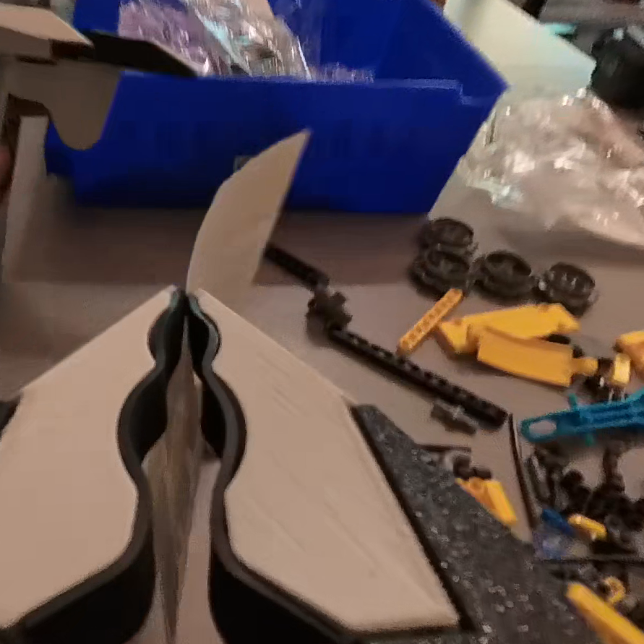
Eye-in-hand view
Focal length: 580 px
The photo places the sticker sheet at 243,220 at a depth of 185 millimeters.
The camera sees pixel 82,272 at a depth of 350 millimeters.
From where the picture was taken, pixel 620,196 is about 511 millimeters away.
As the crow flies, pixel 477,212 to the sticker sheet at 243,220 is 342 millimeters.
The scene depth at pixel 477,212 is 494 millimeters.
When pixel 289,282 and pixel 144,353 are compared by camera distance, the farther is pixel 289,282.
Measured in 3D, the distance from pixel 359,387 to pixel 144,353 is 239 millimeters.
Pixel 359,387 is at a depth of 335 millimeters.
